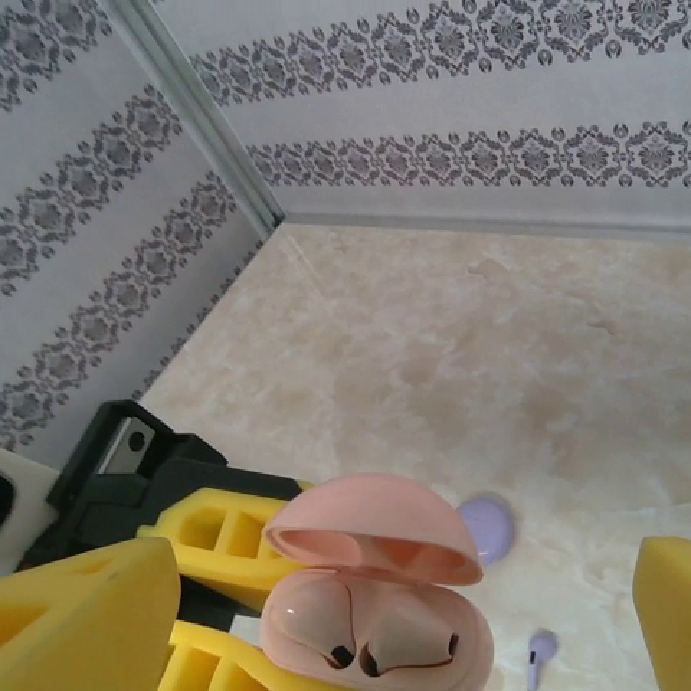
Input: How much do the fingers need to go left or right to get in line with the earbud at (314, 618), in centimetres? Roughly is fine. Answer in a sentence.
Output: It comes to 2 cm left.
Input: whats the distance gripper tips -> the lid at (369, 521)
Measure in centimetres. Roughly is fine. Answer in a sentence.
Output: I estimate 2 cm.
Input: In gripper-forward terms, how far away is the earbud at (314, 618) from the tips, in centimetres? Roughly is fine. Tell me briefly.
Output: 1 cm or so.
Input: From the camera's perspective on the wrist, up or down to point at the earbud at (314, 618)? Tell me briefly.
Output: Down, as the camera sees it.
